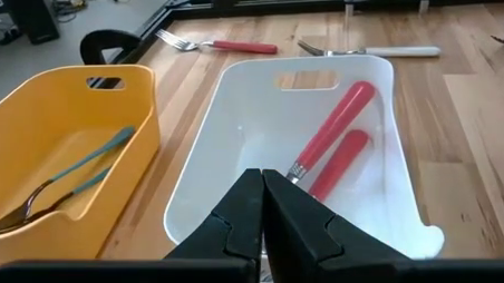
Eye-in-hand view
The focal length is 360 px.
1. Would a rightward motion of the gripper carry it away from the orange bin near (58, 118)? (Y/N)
Y.
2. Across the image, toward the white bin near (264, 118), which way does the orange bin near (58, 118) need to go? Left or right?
Right.
